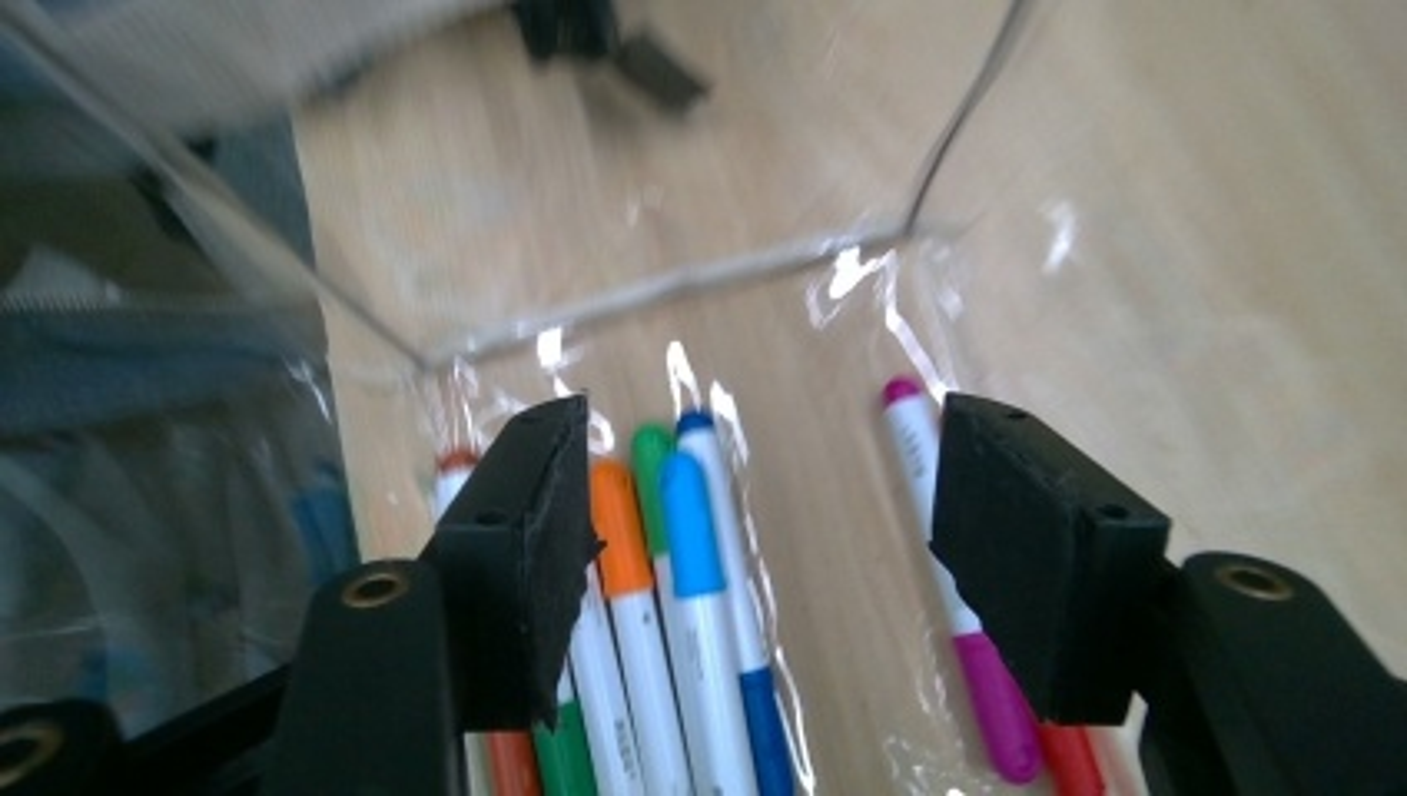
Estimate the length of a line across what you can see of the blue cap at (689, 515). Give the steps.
True span ≈ 4.5 cm
Endpoints: (681, 454), (700, 592)
Span in pixels = √((700 − 681)² + (592 − 454)²) = 139 px
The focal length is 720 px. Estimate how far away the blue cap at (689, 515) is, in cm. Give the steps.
Depth = focal length × true span / span in pixels = 720 × 4.5 / 139 = 23.3 cm
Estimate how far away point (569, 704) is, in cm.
23.1
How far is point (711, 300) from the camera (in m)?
0.282
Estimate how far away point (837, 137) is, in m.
0.301
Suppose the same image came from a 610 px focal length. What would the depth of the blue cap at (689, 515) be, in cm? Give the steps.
Depth = focal length × true span / span in pixels = 610 × 4.5 / 139 = 19.7 cm
